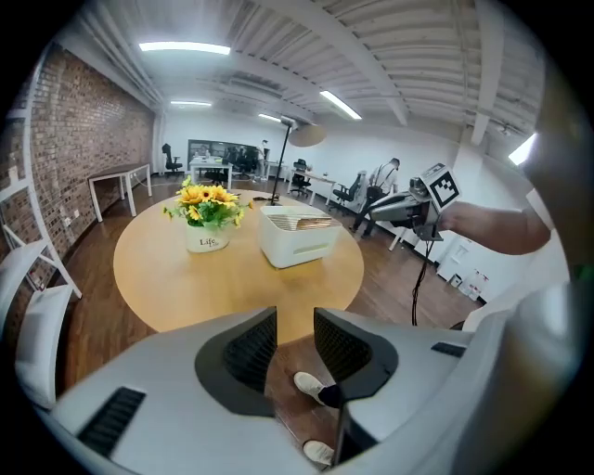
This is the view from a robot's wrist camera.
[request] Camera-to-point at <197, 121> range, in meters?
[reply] 3.32 m
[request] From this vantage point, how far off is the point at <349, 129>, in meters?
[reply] 3.27 m
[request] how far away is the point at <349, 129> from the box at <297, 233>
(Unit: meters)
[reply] 4.47 m
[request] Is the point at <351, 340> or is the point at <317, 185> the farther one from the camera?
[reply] The point at <317, 185>
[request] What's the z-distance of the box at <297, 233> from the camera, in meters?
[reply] 0.30 m
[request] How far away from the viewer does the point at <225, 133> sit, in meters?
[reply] 4.01 m
